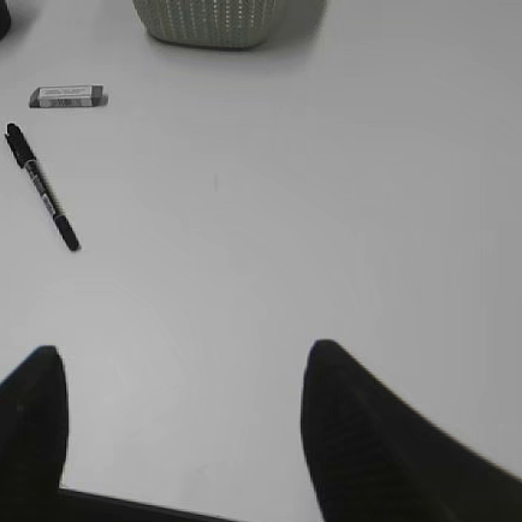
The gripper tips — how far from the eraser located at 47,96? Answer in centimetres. 43.5 centimetres
